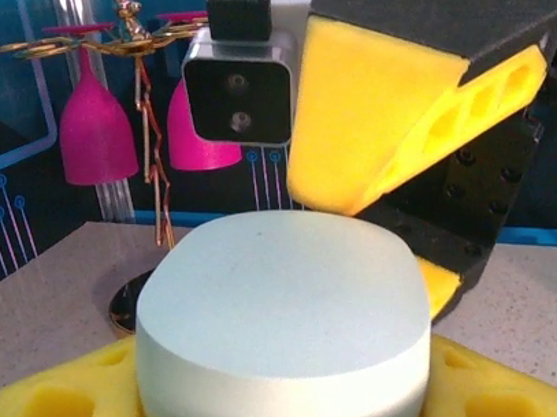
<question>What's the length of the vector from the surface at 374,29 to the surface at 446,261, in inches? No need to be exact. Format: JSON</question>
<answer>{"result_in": 4}</answer>
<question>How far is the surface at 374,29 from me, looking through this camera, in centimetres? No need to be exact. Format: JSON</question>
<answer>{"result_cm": 10}</answer>
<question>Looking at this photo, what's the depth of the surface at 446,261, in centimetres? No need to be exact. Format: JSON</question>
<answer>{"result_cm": 19}</answer>
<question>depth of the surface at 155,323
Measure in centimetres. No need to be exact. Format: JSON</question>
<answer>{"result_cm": 7}</answer>
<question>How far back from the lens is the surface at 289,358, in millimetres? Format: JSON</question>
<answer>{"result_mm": 60}</answer>
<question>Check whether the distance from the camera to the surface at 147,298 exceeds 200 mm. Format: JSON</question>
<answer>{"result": false}</answer>
